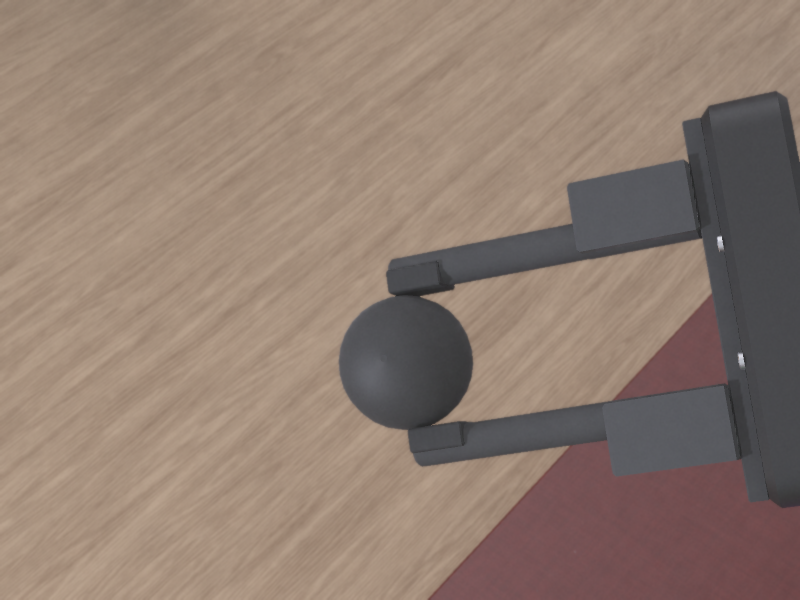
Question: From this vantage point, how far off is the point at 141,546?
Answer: Around 1.5 m.

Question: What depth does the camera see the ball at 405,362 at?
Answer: Around 0.4 m.

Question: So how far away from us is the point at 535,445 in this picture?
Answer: Around 0.4 m.

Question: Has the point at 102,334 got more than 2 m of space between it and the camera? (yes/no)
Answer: No.

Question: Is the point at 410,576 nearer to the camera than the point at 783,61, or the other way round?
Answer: The point at 410,576.

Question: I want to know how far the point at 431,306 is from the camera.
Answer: Around 0.4 m.

